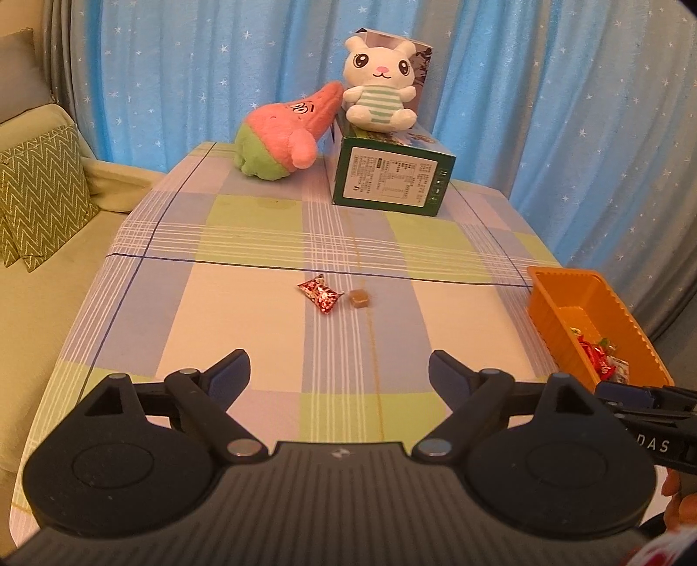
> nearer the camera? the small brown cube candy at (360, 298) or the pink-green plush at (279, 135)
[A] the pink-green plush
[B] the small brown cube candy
B
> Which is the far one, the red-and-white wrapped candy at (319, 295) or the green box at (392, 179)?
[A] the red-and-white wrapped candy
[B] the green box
B
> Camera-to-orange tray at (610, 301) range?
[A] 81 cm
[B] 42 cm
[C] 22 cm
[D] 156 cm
B
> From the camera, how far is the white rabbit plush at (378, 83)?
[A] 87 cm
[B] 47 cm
B
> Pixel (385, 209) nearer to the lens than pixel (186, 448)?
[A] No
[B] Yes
A
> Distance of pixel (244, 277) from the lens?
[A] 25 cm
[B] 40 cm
B
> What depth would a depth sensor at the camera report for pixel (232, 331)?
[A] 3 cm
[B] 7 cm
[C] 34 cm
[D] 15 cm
C
